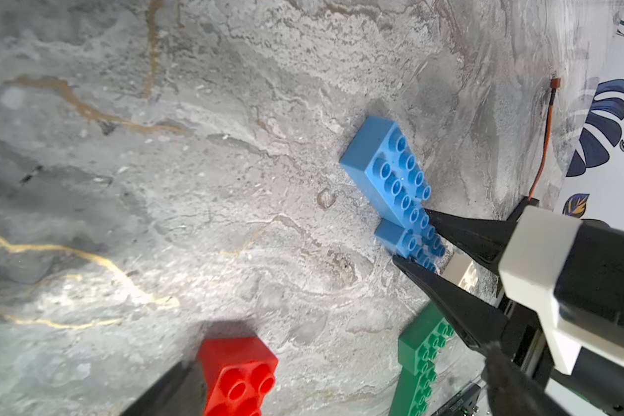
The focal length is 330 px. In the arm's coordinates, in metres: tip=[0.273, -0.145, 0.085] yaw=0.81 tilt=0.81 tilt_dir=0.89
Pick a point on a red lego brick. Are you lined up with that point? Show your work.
Red lego brick: at (239, 364)
Going straight down, the gripper lands at: (219, 267)
Gap right in the image ≈ -0.005 m (measured in the arm's xy plane; from this camera angle, the point appears right of the landing spot)
Gap up in the image ≈ -0.035 m
Image right, in the arm's axes = (cos(yaw), sin(yaw)) = (cos(0.81), sin(0.81)) = (0.689, 0.724)
Image up, in the arm's axes = (-sin(yaw), cos(yaw)) = (-0.724, 0.689)
Move = gap right × image right + gap up × image up = -0.005 × (0.689, 0.724) + (-0.035) × (-0.724, 0.689) = (0.022, -0.028) m
Goal = tip + move = (0.273, -0.145) + (0.022, -0.028) = (0.295, -0.173) m
Length of the move = √(0.022² + (-0.028)²) = 0.036 m
Lined up (within 0.02 m)? 0.036 ≥ 0.02, so no
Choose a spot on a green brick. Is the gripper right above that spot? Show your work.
Green brick: at (414, 386)
Going straight down, the gripper lands at: (219, 267)
Gap right in the image ≈ 0.152 m
Gap up in the image ≈ -0.195 m
Image right, in the arm's axes = (cos(yaw), sin(yaw)) = (cos(0.81), sin(0.81)) = (0.689, 0.724)
Image up, in the arm's axes = (-sin(yaw), cos(yaw)) = (-0.724, 0.689)
Move = gap right × image right + gap up × image up = 0.152 × (0.689, 0.724) + (-0.195) × (-0.724, 0.689) = (0.246, -0.024) m
Goal = tip + move = (0.273, -0.145) + (0.246, -0.024) = (0.519, -0.169) m
Length of the move = √(0.246² + (-0.024)²) = 0.247 m
Lined up (within 0.02 m)? 0.247 ≥ 0.02, so no
